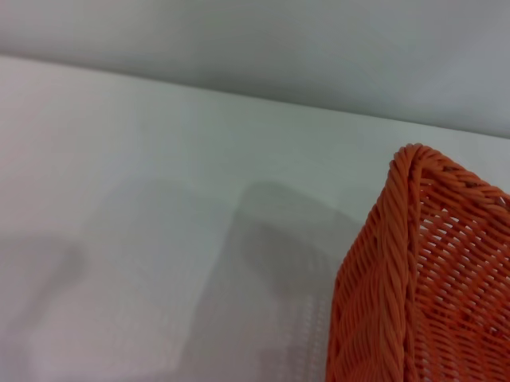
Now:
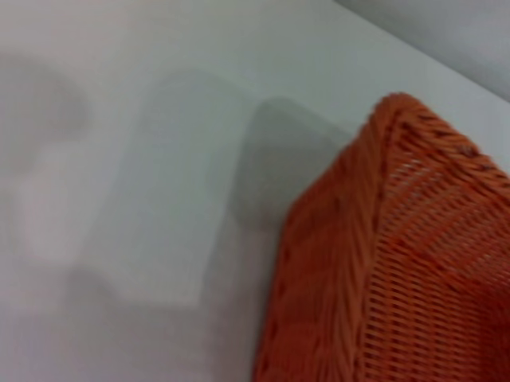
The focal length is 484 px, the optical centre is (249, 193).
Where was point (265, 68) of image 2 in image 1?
[278, 174]
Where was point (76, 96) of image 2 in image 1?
[145, 240]
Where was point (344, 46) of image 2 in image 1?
[336, 136]
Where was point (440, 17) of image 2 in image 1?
[408, 90]
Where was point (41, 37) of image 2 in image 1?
[111, 204]
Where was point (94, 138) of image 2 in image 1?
[165, 268]
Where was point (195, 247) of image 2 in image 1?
[260, 333]
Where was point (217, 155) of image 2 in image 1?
[257, 254]
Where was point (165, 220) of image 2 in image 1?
[231, 317]
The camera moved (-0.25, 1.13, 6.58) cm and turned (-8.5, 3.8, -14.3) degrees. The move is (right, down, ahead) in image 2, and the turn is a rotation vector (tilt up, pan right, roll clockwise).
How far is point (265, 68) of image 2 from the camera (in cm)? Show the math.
Same point in image 1: (278, 174)
Lens distortion: small
With the camera's turn undone = (278, 174) rotated by (8.5, -3.8, 14.3) degrees = (259, 106)
Parallax in y = 106 - 68 = 38 px
Pixels from centre = 106 - 193 = -87 px
Depth = (focal length * move down - pixels from centre * move ahead) / parallax = (484 * 1.13 - (-87) * 6.58) / 38 = (546.92 - (-572.46)) / 38 = 1119.38 / 38 = 29.5 cm
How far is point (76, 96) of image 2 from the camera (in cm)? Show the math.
Same point in image 1: (145, 240)
Lens distortion: small
With the camera's turn undone = (145, 240) rotated by (8.5, -3.8, 14.3) degrees = (111, 137)
Parallax in y = 137 - 96 = 41 px
Pixels from centre = 137 - 193 = -56 px
Depth = (focal length * move down - pixels from centre * move ahead) / parallax = (484 * 1.13 - (-56) * 6.58) / 41 = (546.92 - (-368.48)) / 41 = 915.4 / 41 = 22.3 cm
